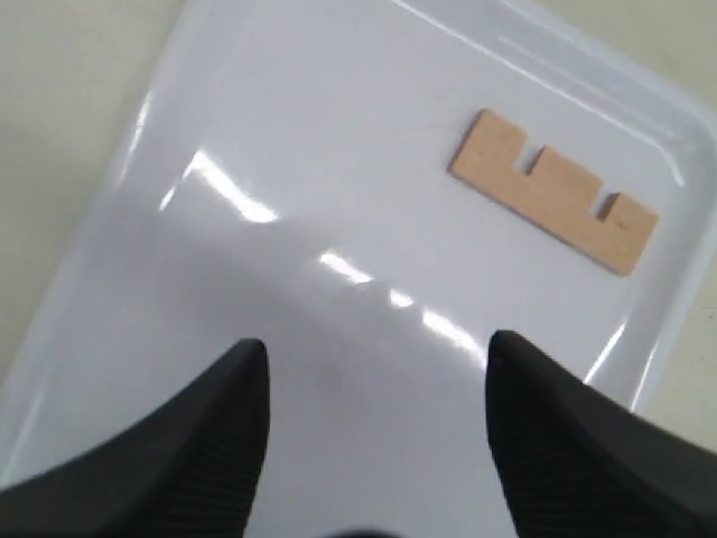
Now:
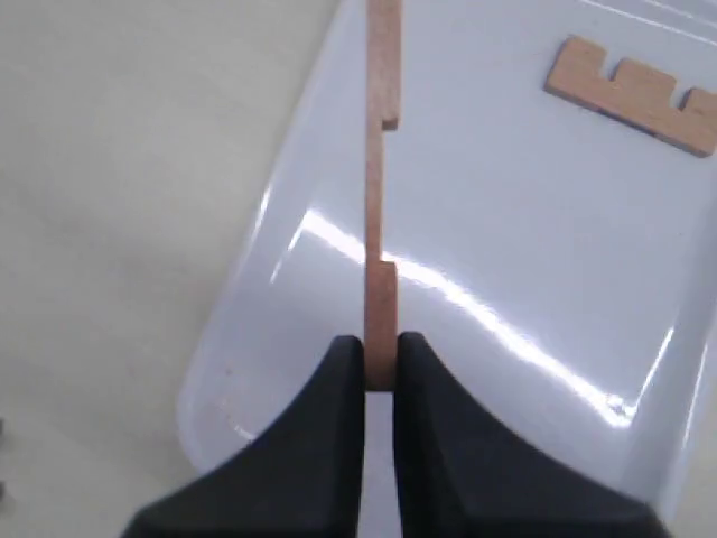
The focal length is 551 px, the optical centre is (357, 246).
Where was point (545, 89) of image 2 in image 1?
[449, 171]
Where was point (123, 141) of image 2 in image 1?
out of view
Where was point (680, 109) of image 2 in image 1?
[601, 219]
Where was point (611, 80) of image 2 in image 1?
[527, 174]
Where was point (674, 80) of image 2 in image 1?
[600, 183]
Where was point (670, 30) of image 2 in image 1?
[601, 116]
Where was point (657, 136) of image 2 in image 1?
[571, 248]
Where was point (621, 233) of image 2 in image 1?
hidden
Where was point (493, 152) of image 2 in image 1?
[379, 253]
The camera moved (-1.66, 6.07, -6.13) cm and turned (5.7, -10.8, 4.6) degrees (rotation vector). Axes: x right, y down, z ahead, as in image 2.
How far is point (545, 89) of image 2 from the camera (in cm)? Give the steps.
Same point in image 1: (449, 171)
Lens distortion: small
With the camera's turn undone = (449, 171) rotated by (-5.7, 10.8, -4.6) degrees = (555, 212)
Parallax in y = 212 - 89 = 123 px
Pixels from centre = 212 - 246 = -34 px
Depth = (focal length * move down - pixels from centre * move ahead) / parallax = (551 * 6.07 - (-34) * (-6.13)) / 123 = (3344.57 - 208.42) / 123 = 3136.15 / 123 = 25.5 cm
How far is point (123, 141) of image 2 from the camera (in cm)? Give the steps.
Same point in image 1: out of view, so can't triangulate
Depth ≈ 24.9 cm
